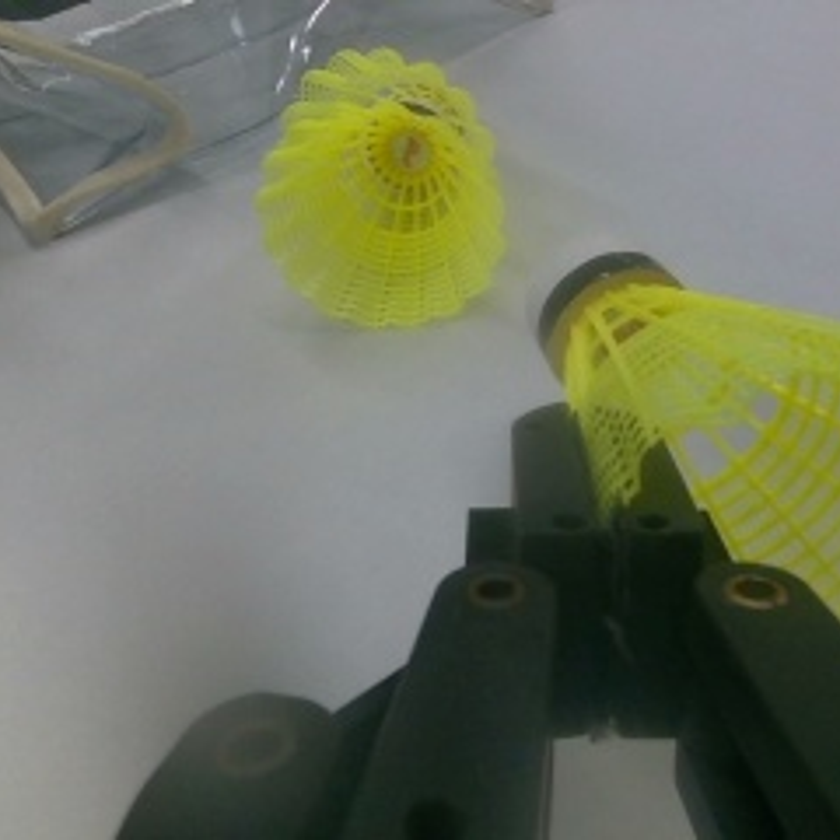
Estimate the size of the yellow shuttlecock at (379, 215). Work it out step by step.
Physical size ≈ 7.5 cm
Endpoints: (379, 50), (379, 323)
Size in the image = 323 − 50 = 273 px
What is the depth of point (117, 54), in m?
0.400
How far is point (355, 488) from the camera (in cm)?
18.4
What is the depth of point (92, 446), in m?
0.206
